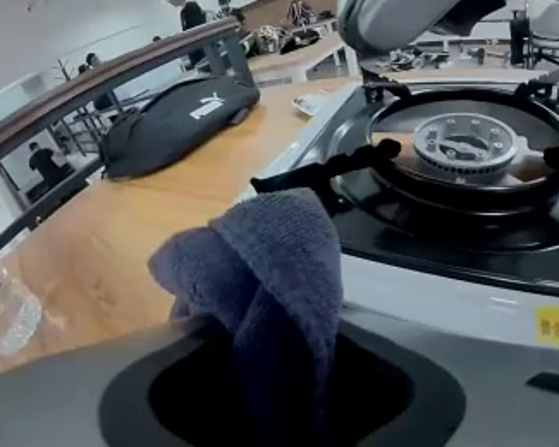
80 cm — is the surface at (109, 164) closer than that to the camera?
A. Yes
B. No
A.
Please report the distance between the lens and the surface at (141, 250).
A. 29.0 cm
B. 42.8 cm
A.
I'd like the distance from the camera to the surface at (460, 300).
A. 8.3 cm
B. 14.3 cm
A.
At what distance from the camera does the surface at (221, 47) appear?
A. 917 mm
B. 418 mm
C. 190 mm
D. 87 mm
A.
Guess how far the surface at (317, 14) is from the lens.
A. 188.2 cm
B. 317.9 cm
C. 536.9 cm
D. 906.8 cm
B.
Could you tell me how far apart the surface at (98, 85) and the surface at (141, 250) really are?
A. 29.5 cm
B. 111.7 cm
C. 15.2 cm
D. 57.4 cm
D.
